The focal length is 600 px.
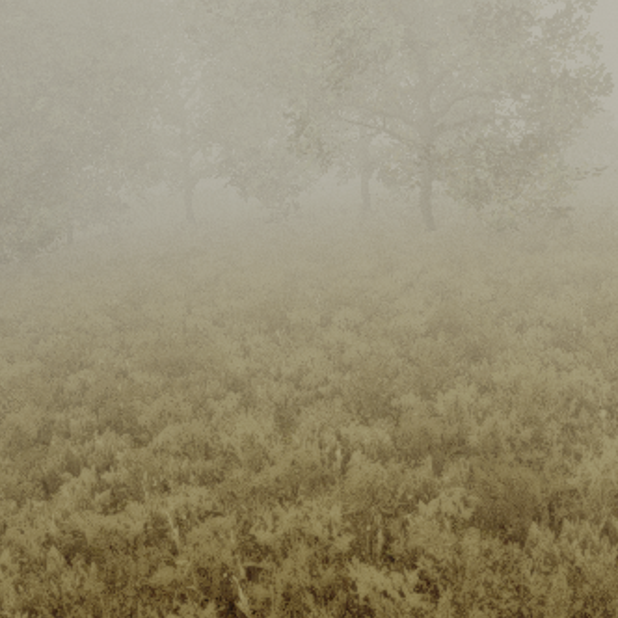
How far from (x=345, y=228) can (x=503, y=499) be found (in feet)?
58.1

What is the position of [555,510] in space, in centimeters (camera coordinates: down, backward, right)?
(146, -459, 183)

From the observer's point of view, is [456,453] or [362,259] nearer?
[456,453]

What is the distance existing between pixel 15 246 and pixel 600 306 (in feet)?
58.9

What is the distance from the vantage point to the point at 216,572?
14.2 ft

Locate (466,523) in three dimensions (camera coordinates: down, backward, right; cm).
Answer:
(175, -521, 132)

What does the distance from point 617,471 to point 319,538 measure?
236 centimetres

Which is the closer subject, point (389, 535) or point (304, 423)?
point (389, 535)

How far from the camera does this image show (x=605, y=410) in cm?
585

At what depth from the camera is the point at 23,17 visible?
18.0 metres

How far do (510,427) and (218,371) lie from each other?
4.24 meters

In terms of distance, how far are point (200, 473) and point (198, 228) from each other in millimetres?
20998

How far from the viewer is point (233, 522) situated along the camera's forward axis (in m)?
5.15

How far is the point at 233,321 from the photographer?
433 inches

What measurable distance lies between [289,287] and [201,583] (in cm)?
896

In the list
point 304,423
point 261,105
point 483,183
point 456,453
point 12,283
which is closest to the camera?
point 456,453

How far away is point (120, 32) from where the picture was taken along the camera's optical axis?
77.7ft

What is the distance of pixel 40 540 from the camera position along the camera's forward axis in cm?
528

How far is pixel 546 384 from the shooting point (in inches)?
226

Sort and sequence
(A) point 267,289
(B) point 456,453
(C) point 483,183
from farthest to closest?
(C) point 483,183 > (A) point 267,289 > (B) point 456,453

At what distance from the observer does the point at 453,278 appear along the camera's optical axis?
11.3 m

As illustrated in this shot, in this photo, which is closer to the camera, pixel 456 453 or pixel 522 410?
pixel 522 410

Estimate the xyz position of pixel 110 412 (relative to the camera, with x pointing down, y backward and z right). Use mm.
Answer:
(1301, -8133, -2599)
